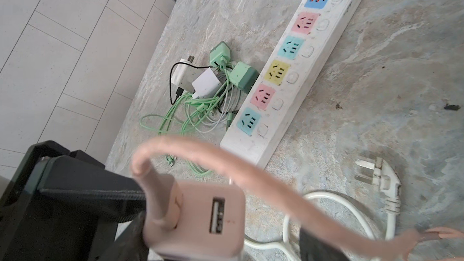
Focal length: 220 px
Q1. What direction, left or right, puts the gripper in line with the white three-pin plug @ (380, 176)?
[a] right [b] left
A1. a

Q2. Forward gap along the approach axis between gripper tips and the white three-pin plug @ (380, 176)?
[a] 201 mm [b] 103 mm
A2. b

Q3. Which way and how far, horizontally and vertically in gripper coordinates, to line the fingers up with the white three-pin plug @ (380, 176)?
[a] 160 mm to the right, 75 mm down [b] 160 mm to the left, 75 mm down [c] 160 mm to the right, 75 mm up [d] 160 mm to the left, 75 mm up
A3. a

